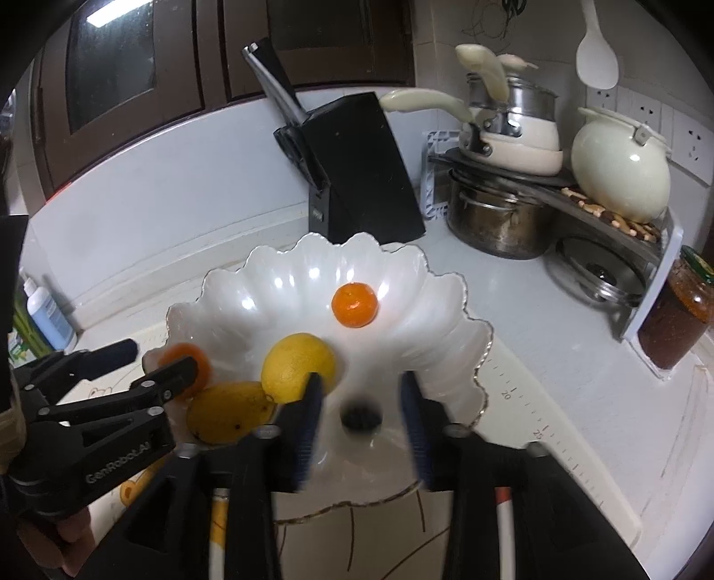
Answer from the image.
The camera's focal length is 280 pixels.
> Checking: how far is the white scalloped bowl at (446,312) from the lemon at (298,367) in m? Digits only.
0.133
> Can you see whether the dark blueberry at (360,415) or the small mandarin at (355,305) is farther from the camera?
small mandarin
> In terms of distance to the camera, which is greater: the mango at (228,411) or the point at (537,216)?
point at (537,216)
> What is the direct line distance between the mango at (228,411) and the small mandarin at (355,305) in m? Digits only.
0.149
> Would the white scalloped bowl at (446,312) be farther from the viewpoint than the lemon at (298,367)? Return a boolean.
true
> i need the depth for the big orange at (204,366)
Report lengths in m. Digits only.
0.194
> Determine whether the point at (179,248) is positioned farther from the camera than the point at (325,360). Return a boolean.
true
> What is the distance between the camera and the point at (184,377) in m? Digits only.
0.137
